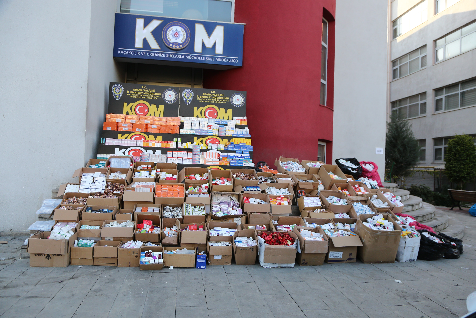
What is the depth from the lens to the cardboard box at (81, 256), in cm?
435.5
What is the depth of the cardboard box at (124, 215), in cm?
503.1
